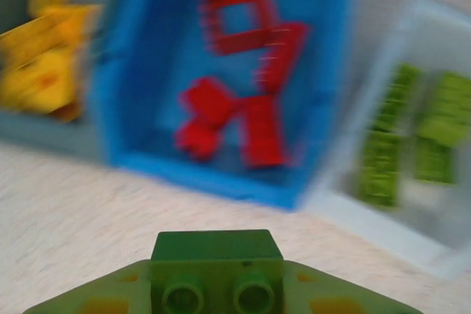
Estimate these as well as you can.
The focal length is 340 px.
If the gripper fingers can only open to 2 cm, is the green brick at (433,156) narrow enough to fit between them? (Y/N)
N

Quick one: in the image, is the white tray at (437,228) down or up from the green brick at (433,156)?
down

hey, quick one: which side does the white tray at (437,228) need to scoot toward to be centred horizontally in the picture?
left

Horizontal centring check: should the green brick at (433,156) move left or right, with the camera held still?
left

